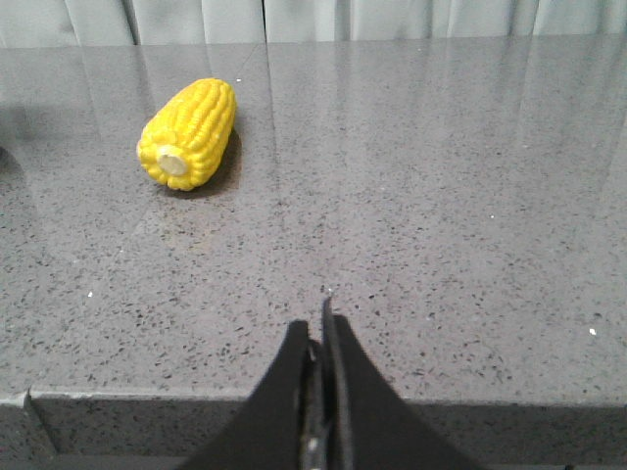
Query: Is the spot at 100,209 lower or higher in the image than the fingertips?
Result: higher
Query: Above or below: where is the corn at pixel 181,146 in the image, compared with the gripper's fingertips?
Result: above
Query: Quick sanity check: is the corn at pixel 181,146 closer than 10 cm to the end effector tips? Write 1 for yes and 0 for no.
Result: 0
